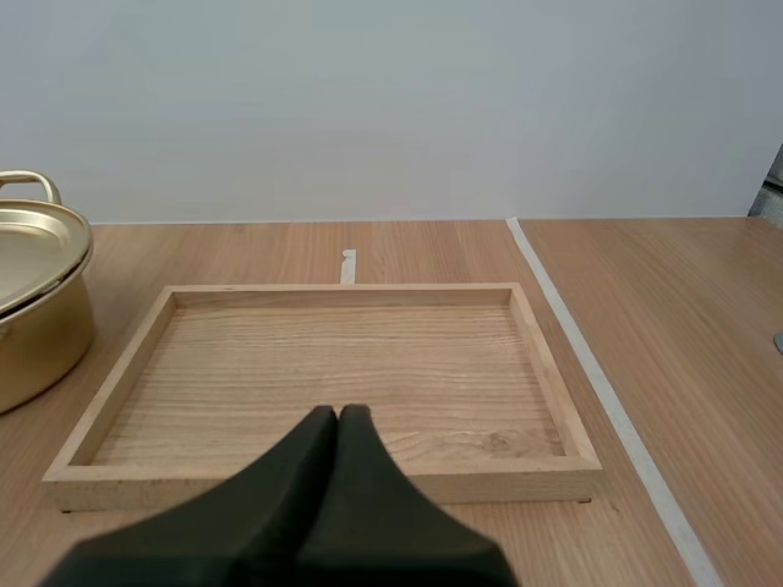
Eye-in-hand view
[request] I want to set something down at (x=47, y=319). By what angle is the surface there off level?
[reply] 73 deg
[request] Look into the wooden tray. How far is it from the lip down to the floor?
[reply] 1.6 centimeters
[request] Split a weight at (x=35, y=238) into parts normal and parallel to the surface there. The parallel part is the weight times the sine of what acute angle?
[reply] 3 deg
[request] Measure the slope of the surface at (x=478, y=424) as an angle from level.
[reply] 1 deg
